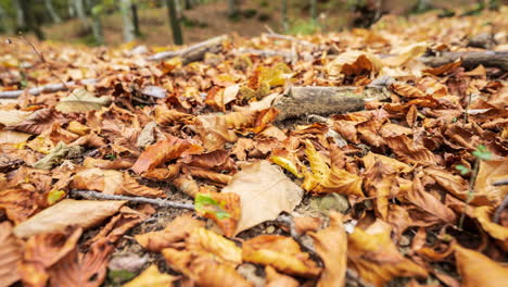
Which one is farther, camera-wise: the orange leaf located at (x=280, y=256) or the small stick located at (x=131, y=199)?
the small stick
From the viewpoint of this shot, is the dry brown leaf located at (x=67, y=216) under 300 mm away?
yep
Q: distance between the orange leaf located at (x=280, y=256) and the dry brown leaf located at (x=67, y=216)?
164 mm
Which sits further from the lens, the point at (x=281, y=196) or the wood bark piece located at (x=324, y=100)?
the wood bark piece located at (x=324, y=100)
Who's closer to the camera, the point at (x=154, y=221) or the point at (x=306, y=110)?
the point at (x=154, y=221)
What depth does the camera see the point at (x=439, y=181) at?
268 mm
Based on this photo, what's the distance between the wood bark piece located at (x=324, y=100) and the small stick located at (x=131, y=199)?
261 mm
